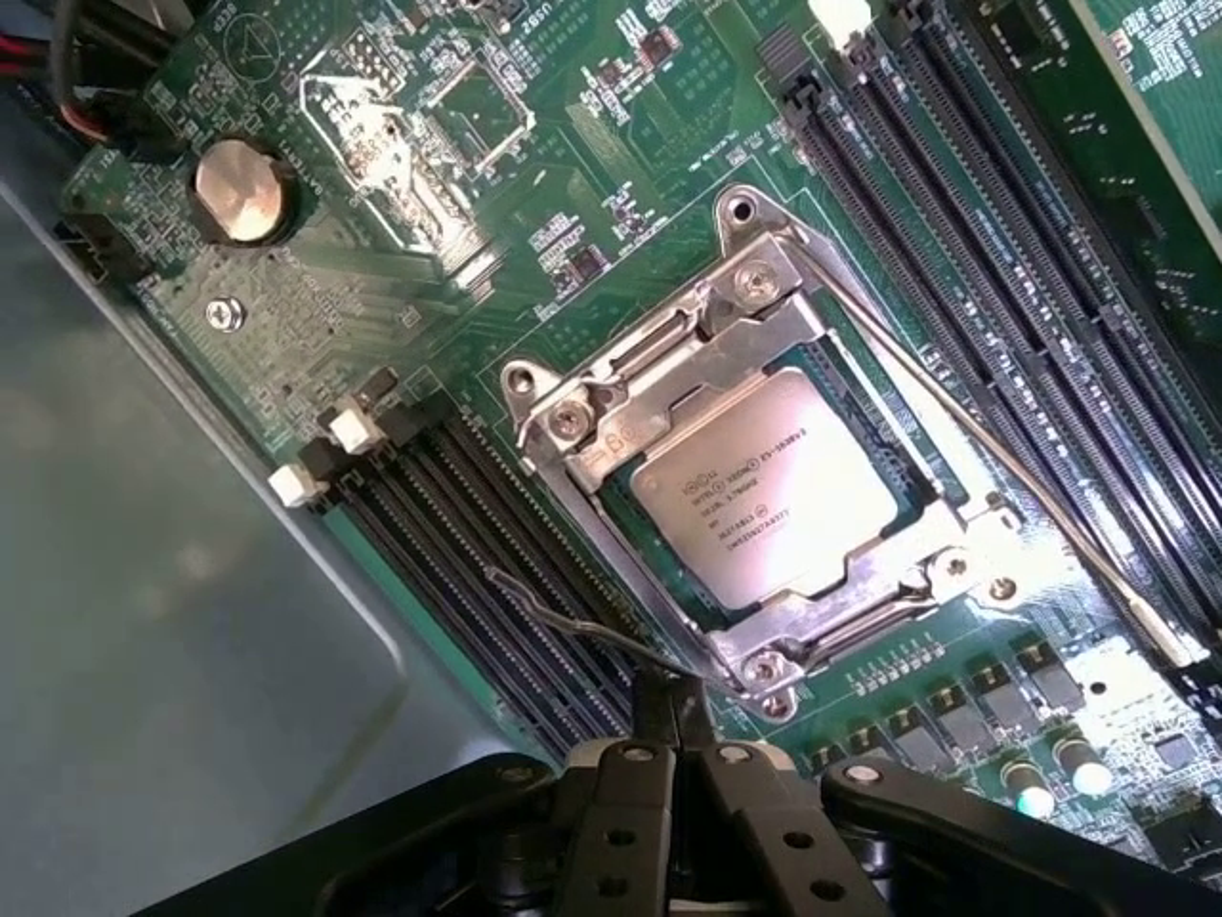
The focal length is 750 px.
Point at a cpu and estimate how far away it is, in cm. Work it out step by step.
Pixel: (764, 488)
Edge pixels: (683, 559), (846, 427)
Apparent span = √((846 − 683)² + (559 − 427)²) = 210 px
Physical span ≈ 4.3 cm
Distance from the camera = focal length × physical span / apparent span = 750 × 4.3 / 210 = 15.4 cm
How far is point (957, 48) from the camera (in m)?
0.125
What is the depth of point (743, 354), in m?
0.143
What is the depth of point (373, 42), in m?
0.145
